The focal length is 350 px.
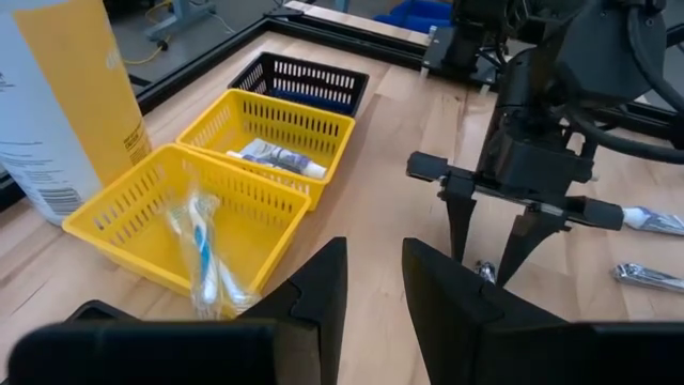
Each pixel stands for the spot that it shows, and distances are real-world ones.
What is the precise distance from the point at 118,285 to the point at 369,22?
2.213 feet

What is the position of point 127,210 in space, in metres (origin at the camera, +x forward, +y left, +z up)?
(0.296, 0.187, -0.013)

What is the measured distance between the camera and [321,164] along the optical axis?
40.6 cm

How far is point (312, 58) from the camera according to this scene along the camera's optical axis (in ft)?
1.981

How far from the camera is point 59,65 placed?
22.1 cm

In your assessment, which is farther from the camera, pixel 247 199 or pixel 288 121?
pixel 288 121

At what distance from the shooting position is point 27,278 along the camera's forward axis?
274mm

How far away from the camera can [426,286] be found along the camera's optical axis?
8.1 cm

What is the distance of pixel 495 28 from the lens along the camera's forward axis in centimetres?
53.7

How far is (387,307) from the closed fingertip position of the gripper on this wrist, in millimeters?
203

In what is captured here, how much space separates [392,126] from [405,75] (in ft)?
0.538

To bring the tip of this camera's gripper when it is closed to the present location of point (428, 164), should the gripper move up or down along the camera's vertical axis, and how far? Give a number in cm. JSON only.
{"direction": "up", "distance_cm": 4.7}

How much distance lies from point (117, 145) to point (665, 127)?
761 millimetres

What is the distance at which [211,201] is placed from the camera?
0.280 metres

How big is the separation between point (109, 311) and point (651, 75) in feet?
1.164

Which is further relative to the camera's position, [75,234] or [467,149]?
[467,149]

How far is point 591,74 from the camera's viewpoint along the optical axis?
0.690 ft

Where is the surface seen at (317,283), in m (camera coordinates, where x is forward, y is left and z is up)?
(0.074, 0.006, -0.019)

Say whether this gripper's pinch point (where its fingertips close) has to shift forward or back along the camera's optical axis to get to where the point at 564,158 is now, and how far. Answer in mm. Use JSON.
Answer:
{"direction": "forward", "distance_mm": 130}

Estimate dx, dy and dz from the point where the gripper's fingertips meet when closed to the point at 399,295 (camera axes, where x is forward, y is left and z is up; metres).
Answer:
(0.196, -0.038, -0.069)

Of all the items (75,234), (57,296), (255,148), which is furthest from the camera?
(255,148)

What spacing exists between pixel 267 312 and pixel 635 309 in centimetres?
40.1

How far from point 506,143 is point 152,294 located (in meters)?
0.301

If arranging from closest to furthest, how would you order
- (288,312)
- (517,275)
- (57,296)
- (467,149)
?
(288,312) → (57,296) → (517,275) → (467,149)

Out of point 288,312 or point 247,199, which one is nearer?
point 288,312

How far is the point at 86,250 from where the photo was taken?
0.975ft

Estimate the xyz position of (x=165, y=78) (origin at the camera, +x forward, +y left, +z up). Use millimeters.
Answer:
(470, 246, 160)
